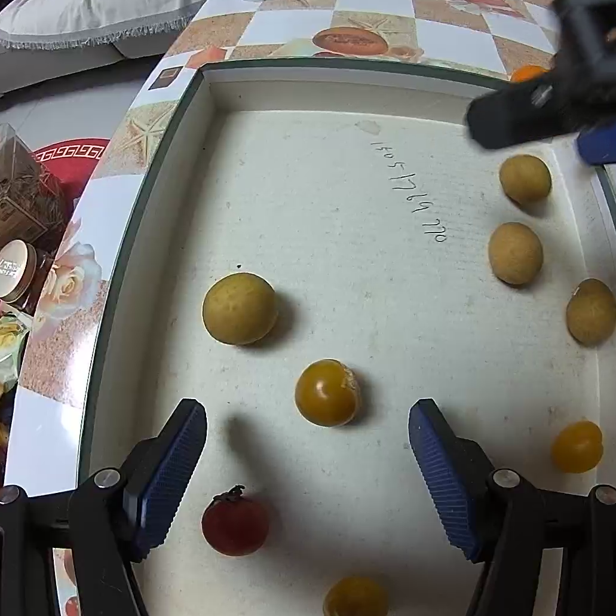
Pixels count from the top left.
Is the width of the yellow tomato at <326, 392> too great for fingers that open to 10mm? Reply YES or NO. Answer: YES
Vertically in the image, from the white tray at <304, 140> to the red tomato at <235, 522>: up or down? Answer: down
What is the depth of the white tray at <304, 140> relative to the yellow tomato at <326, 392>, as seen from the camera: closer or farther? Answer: farther
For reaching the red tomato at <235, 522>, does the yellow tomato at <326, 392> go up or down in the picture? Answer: down
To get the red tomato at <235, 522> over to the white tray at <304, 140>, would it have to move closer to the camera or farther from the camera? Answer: farther
